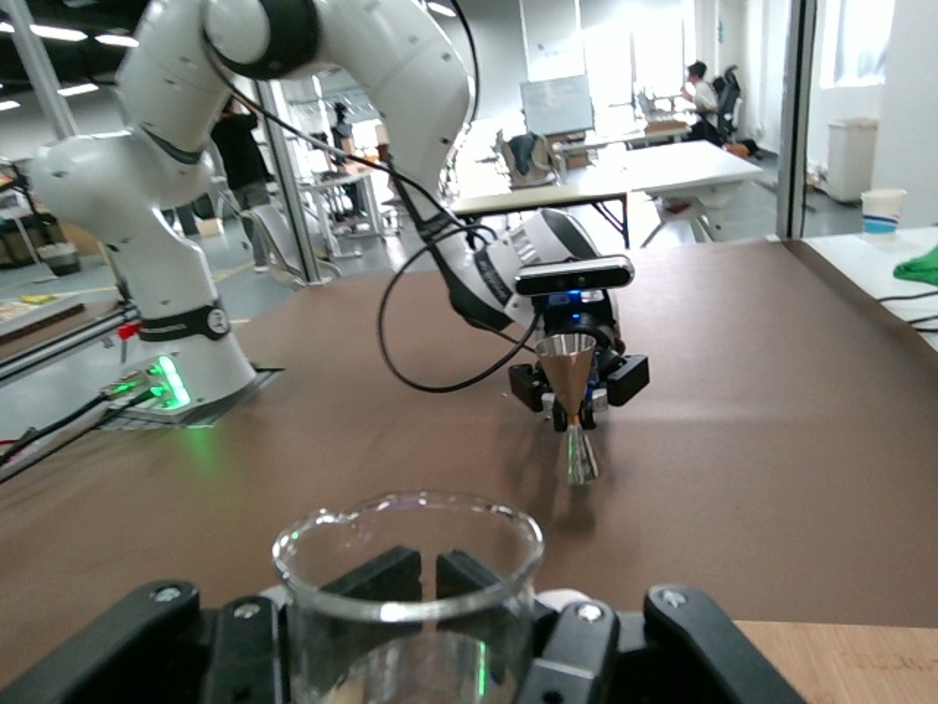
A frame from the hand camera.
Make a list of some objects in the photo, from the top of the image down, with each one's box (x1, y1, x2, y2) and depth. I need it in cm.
white paper cup: [862, 189, 907, 236]; 111.2 cm
white table: [805, 227, 938, 351]; 101.1 cm

